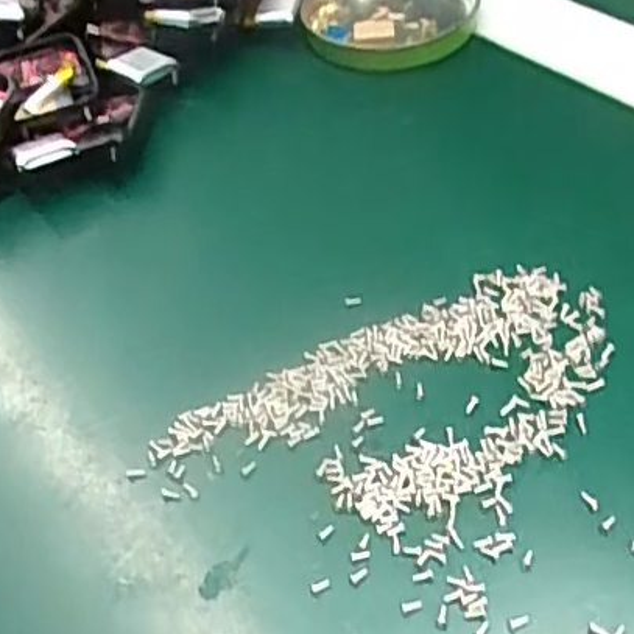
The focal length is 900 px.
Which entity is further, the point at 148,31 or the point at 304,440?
the point at 148,31

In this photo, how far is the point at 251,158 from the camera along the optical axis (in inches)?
12.38

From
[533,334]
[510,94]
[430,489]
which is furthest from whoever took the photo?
[510,94]

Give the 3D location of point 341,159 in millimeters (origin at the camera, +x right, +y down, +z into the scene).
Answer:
(9, -55, 316)

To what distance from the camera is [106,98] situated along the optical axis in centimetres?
30.1

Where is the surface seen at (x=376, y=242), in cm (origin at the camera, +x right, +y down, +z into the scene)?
(2.2, -2.7, 33.1)

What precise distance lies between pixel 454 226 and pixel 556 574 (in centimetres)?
16.3

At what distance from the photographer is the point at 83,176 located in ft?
0.95

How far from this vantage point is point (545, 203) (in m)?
0.31

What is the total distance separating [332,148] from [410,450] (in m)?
0.14

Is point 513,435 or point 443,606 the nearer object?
point 443,606

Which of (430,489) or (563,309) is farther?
(563,309)

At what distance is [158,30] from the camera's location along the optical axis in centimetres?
30.9

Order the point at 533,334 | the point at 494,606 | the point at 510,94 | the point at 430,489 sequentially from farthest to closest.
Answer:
the point at 510,94 → the point at 533,334 → the point at 430,489 → the point at 494,606

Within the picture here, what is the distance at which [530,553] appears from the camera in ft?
0.63

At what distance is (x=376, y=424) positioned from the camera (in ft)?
0.72

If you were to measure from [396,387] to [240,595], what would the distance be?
64mm

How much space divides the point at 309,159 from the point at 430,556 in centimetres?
16.4

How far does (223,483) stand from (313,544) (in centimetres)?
2.9

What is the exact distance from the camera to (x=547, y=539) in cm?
19.4

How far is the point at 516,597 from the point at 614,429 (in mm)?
49

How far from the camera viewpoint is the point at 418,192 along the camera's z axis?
12.78 inches

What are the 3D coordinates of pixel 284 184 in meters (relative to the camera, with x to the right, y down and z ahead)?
(-0.011, -0.046, 0.317)
